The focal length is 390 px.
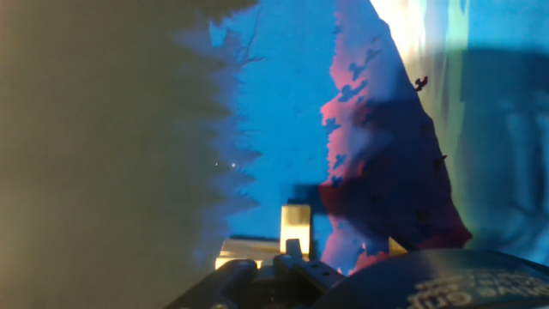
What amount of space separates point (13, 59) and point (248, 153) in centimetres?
24.3

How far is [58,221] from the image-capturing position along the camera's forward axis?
1.235ft

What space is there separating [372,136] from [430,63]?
0.089 metres

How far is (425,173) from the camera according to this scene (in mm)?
378

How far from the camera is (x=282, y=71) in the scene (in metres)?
0.377

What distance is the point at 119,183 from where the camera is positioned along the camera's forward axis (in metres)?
0.377

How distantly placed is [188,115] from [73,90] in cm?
11.2

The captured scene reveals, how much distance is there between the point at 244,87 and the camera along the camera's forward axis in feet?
1.237

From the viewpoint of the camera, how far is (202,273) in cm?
37.8

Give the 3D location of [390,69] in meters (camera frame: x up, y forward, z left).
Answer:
(0.084, 0.377, -0.108)

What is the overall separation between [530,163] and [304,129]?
0.736ft

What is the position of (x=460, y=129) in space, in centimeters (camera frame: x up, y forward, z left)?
(2.6, 37.9, -17.5)

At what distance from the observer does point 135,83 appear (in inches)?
14.81

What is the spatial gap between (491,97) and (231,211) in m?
0.277

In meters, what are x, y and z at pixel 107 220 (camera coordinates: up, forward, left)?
(-0.062, 0.377, 0.167)

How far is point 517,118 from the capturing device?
0.381 meters

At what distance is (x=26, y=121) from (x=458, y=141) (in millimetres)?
419

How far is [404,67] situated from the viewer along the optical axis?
1.239 feet
